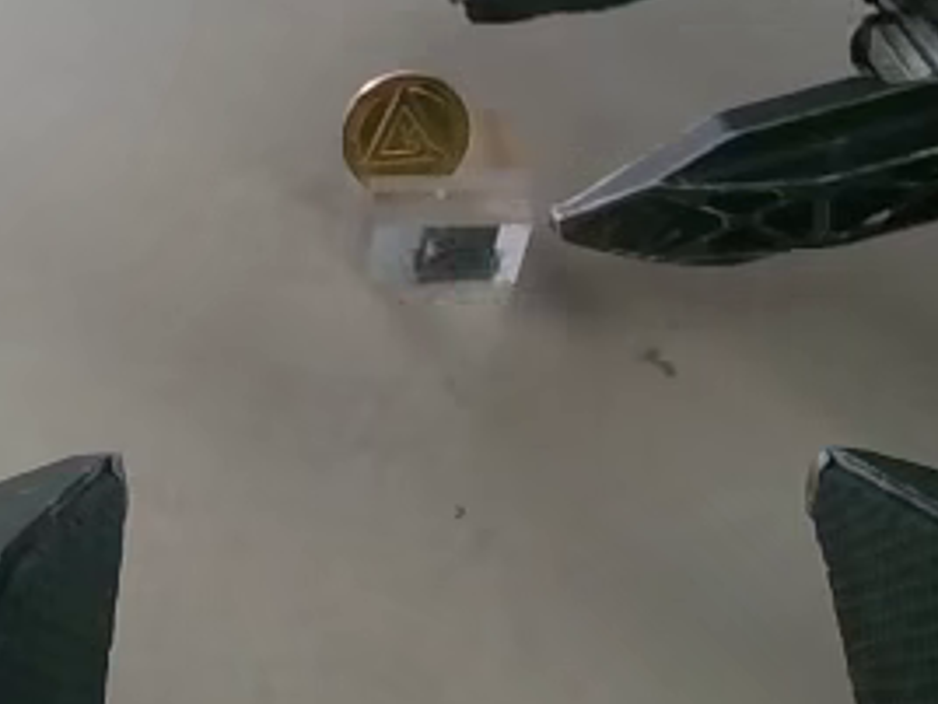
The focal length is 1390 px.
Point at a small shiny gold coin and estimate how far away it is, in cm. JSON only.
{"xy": [407, 120], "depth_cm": 25.8}
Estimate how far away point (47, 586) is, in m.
0.081
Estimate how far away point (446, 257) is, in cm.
25.5
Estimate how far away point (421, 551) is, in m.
0.216
